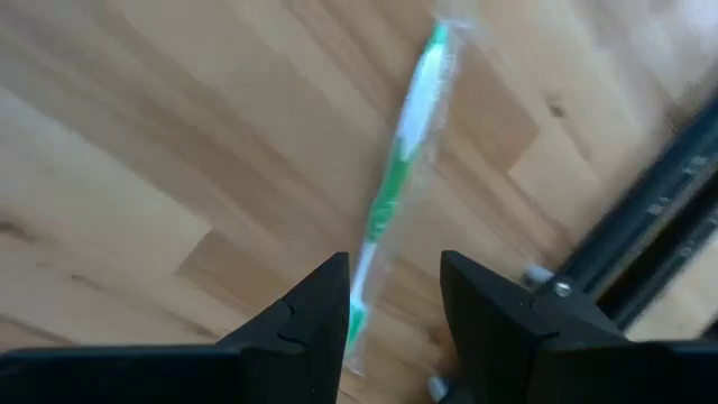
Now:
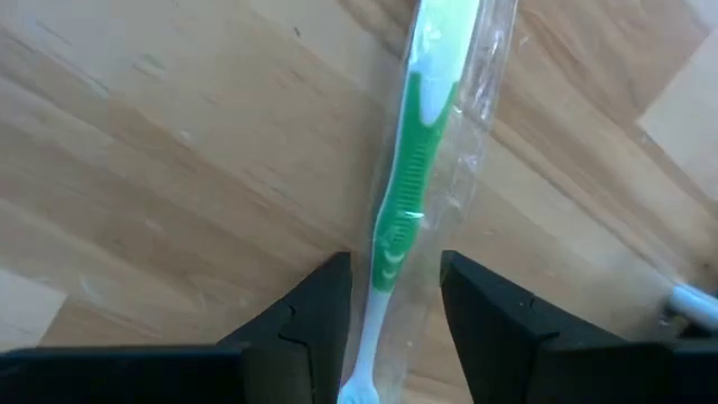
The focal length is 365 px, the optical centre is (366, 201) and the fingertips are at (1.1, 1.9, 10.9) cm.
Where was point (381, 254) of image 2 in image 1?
[373, 222]
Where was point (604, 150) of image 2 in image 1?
[491, 184]
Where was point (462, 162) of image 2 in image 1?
[416, 179]
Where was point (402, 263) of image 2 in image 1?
[383, 228]
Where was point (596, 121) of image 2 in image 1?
[487, 169]
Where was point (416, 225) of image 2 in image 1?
[393, 208]
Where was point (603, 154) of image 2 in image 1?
[490, 185]
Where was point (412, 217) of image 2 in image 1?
[392, 203]
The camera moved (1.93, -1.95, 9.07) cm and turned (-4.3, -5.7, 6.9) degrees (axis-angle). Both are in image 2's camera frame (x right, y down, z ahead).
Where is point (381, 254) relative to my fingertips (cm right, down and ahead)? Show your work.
Same point in image 1: (373, 222)
Lens distortion: small
Corrected for the turn = (373, 222) rotated by (4.3, 5.7, -6.9) degrees = (410, 191)
Parallax in y = 191 − 254 = -63 px
Pixels from centre = 191 − 201 = -10 px
Depth = (focal length × move down − pixels from centre × move ahead) ÷ parallax = (365 × (-1.95) − (-10) × 9.07) ÷ (-63) = (-711.75 − (-90.7)) ÷ (-63) = -621.05 ÷ (-63) = 9.9 cm
Right of the camera = (x − centre x) × depth ÷ focal length = (381 − 366) × 9.9 ÷ 365 = 0.4 cm
Down from the camera = (y − centre y) × depth ÷ focal length = (254 − 201) × 9.9 ÷ 365 = 1.4 cm
Offset = (right, down, depth) − fingertips = (0.4, 1.4, 9.9) − (1.1, 1.9, 10.9) = (-0.7, -0.5, -1.0) cm
Between the fingers? yes
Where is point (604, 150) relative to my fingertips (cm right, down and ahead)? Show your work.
Same point in image 1: (491, 184)
Lens distortion: small
Corrected for the turn = (491, 184) rotated by (4.3, 5.7, -6.9) degrees = (529, 137)
Parallax in x = 529 − 604 = -75 px
Pixels from centre = 529 − 366 = 163 px
Depth = (focal length × move right − pixels from centre × move ahead) ÷ parallax = (365 × 1.93 − 163 × 9.07) ÷ (-75) = (704.45 − 1478.41) ÷ (-75) = -773.96 ÷ (-75) = 10.3 cm
Right of the camera = (x − centre x) × depth ÷ focal length = (604 − 366) × 10.3 ÷ 365 = 6.7 cm
Down from the camera = (y − centre y) × depth ÷ focal length = (150 − 201) × 10.3 ÷ 365 = -1.4 cm
Offset = (right, down, depth) − fingertips = (6.7, -1.4, 10.3) − (1.1, 1.9, 10.9) = (5.6, -3.3, -0.6) cm
Between the fingers? no
